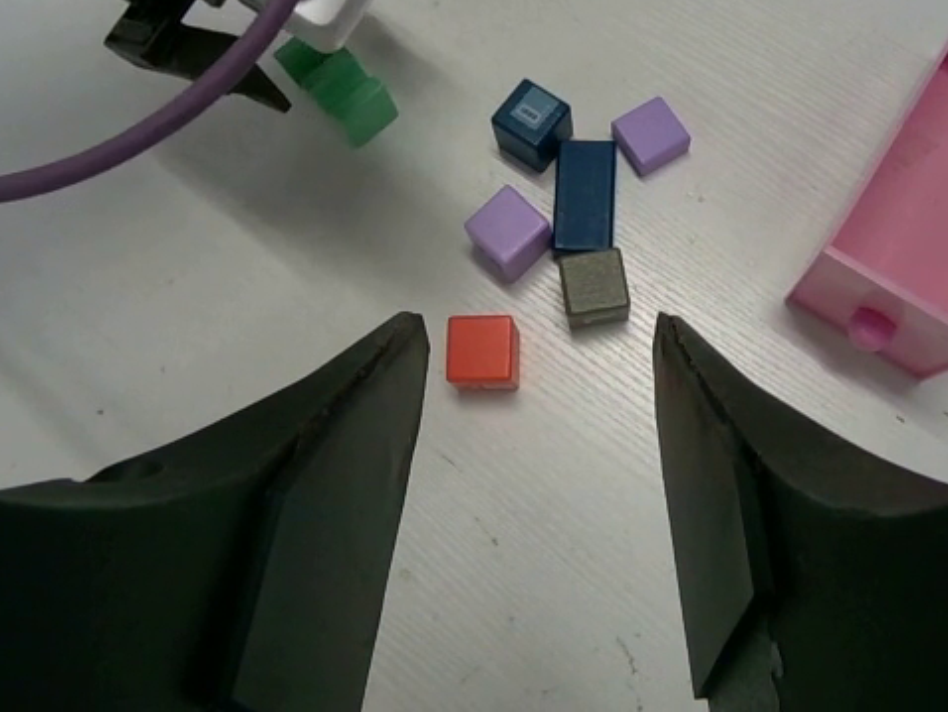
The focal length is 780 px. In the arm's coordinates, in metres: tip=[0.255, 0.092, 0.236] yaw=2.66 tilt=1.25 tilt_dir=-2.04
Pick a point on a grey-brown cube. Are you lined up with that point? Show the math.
Grey-brown cube: pixel (595, 286)
Going straight down, the gripper lands at: (577, 456)
Error right in the picture ≈ 0.009 m
Error up in the picture ≈ 0.072 m
Picture right, in the arm's axes = (cos(yaw), sin(yaw)) = (cos(2.66), sin(2.66)) = (-0.886, 0.463)
Picture up, in the arm's axes = (-sin(yaw), cos(yaw)) = (-0.463, -0.886)
Move = error right × picture right + error up × picture up = 0.009 × (-0.886, 0.463) + 0.072 × (-0.463, -0.886) = (-0.041, -0.060) m
Target = tip + move = (0.255, 0.092) + (-0.041, -0.060) = (0.214, 0.032) m
Length of the move = √((-0.041)² + (-0.060)²) = 0.073 m
Lined up (within 0.02 m)? 0.073 ≥ 0.02, so no
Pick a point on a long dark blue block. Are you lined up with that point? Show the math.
Long dark blue block: pixel (586, 161)
Going straight down, the gripper lands at: (577, 456)
Error right in the picture ≈ 0.004 m
Error up in the picture ≈ 0.142 m
Picture right, in the arm's axes = (cos(yaw), sin(yaw)) = (cos(2.66), sin(2.66)) = (-0.886, 0.463)
Picture up, in the arm's axes = (-sin(yaw), cos(yaw)) = (-0.463, -0.886)
Move = error right × picture right + error up × picture up = 0.004 × (-0.886, 0.463) + 0.142 × (-0.463, -0.886) = (-0.069, -0.124) m
Target = tip + move = (0.255, 0.092) + (-0.069, -0.124) = (0.186, -0.032) m
Length of the move = √((-0.069)² + (-0.124)²) = 0.142 m
Lined up (within 0.02 m)? 0.142 ≥ 0.02, so no
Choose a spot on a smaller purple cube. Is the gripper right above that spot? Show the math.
Smaller purple cube: pixel (506, 231)
Going straight down, the gripper lands at: (577, 456)
Error right in the picture ≈ -0.033 m
Error up in the picture ≈ 0.099 m
Picture right, in the arm's axes = (cos(yaw), sin(yaw)) = (cos(2.66), sin(2.66)) = (-0.886, 0.463)
Picture up, in the arm's axes = (-sin(yaw), cos(yaw)) = (-0.463, -0.886)
Move = error right × picture right + error up × picture up = -0.033 × (-0.886, 0.463) + 0.099 × (-0.463, -0.886) = (-0.017, -0.103) m
Target = tip + move = (0.255, 0.092) + (-0.017, -0.103) = (0.238, -0.011) m
Length of the move = √((-0.017)² + (-0.103)²) = 0.104 m
Lined up (within 0.02 m)? 0.104 ≥ 0.02, so no
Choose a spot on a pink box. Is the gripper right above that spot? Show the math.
Pink box: pixel (925, 264)
Going straight down, the gripper lands at: (577, 456)
Error right in the picture ≈ 0.170 m
Error up in the picture ≈ 0.091 m
Picture right, in the arm's axes = (cos(yaw), sin(yaw)) = (cos(2.66), sin(2.66)) = (-0.886, 0.463)
Picture up, in the arm's axes = (-sin(yaw), cos(yaw)) = (-0.463, -0.886)
Move = error right × picture right + error up × picture up = 0.170 × (-0.886, 0.463) + 0.091 × (-0.463, -0.886) = (-0.193, -0.002) m
Target = tip + move = (0.255, 0.092) + (-0.193, -0.002) = (0.062, 0.090) m
Length of the move = √((-0.193)² + (-0.002)²) = 0.193 m
Lined up (within 0.02 m)? 0.193 ≥ 0.02, so no
